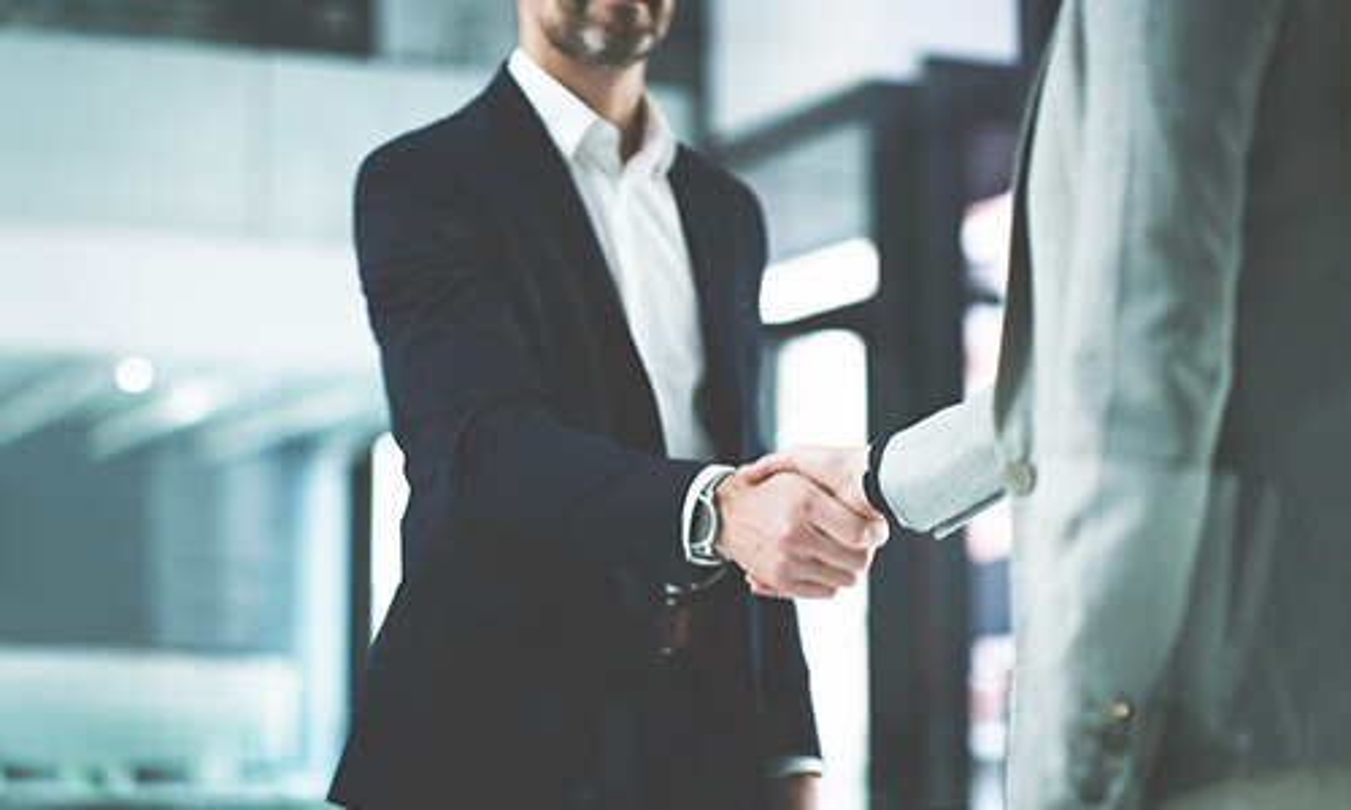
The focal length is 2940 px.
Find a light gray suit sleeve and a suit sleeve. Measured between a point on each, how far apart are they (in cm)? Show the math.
Light gray suit sleeve: pixel (944, 468), depth ≈ 233.7 cm
Suit sleeve: pixel (493, 384), depth ≈ 250.0 cm
Offset in the image plane ≈ 37.5 cm
Depth offset = 250.0 − 233.7 = 16.3 cm
Straight-line distance = √(offset in the image plane² + depth offset²) = √(37.5² + 16.3²) = 40.9 cm
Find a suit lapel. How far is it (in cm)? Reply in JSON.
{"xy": [709, 306], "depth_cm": 267.5}
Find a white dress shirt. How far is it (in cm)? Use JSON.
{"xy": [644, 265], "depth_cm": 266.7}
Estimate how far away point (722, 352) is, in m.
2.658
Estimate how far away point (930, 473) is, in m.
2.350
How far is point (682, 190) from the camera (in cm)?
277.6
